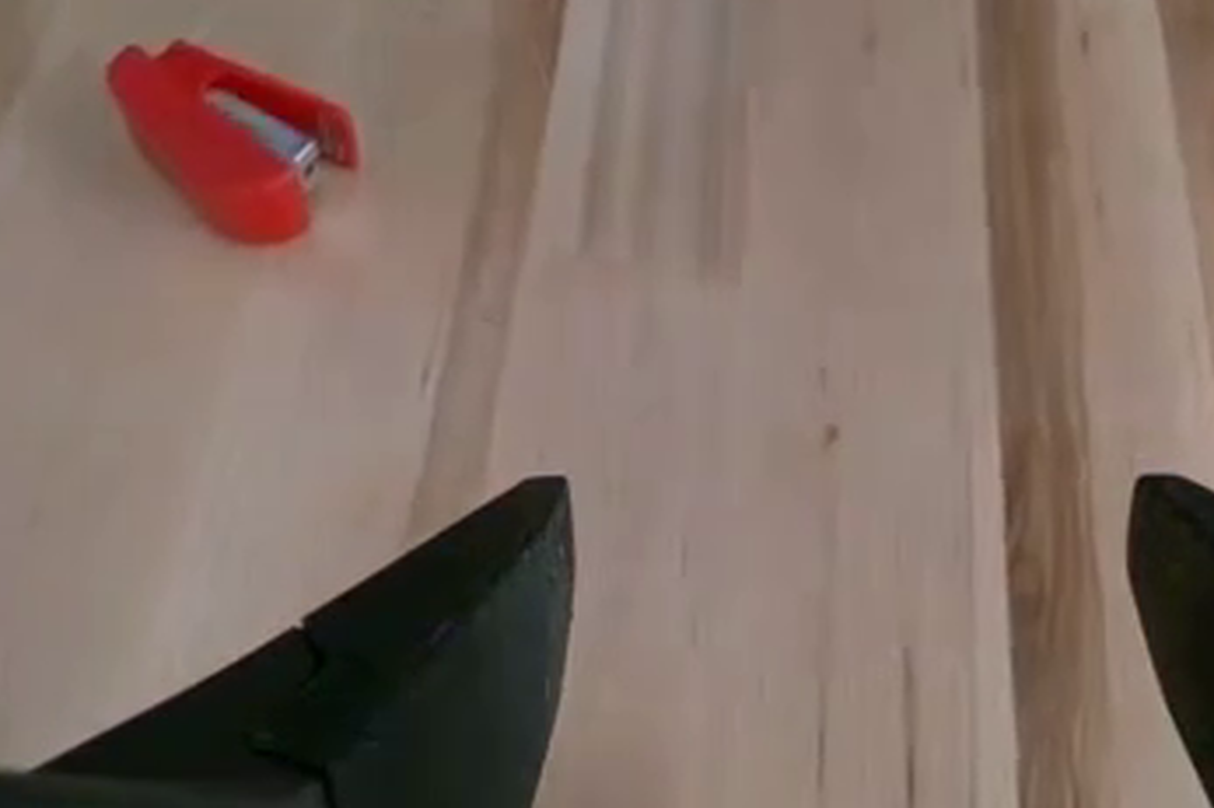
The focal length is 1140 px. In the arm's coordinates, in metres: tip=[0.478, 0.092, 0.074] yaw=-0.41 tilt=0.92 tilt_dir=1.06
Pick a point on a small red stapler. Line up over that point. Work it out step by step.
Small red stapler: pixel (229, 134)
Spot straight below the gripper: (776, 708)
Gap right in the picture ≈ -0.094 m
Gap up in the picture ≈ 0.083 m
Picture right, in the arm's axes = (cos(yaw), sin(yaw)) = (cos(-0.41), sin(-0.41)) = (0.917, -0.399)
Picture up, in the arm's axes = (-sin(yaw), cos(yaw)) = (0.399, 0.917)
Move = gap right × picture right + gap up × picture up = -0.094 × (0.917, -0.399) + 0.083 × (0.399, 0.917) = (-0.053, 0.114) m
Goal = tip + move = (0.478, 0.092) + (-0.053, 0.114) = (0.425, 0.206) m
Length of the move = √((-0.053)² + 0.114²) = 0.126 m
Lined up before moving (within 0.02 m)? 0.126 ≥ 0.02, so no
